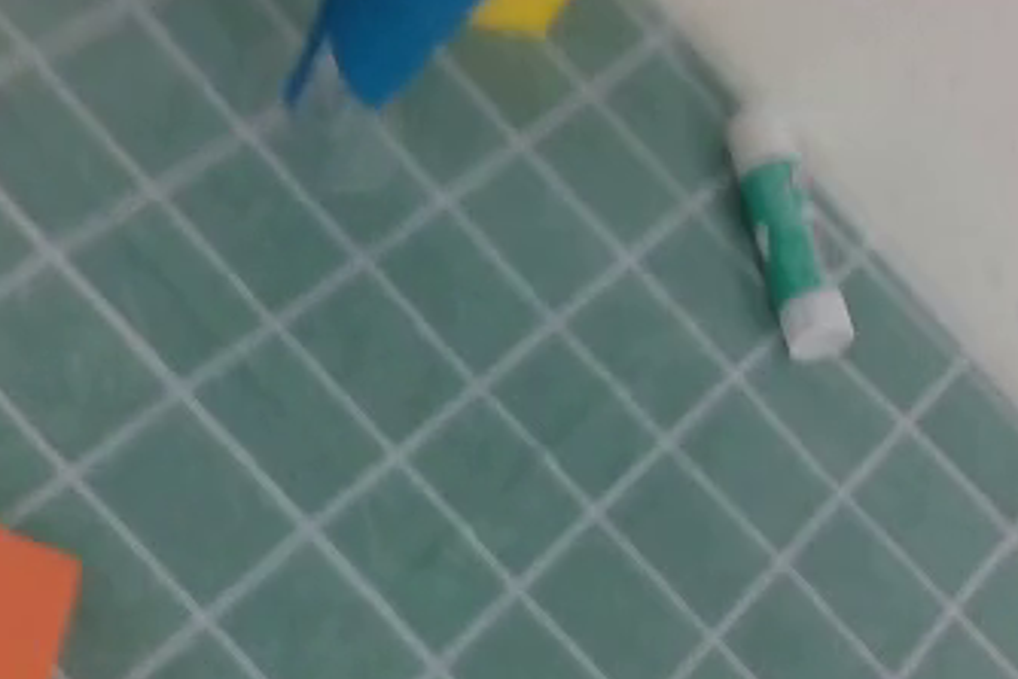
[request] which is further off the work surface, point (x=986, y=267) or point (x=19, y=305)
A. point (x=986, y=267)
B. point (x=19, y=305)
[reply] A.
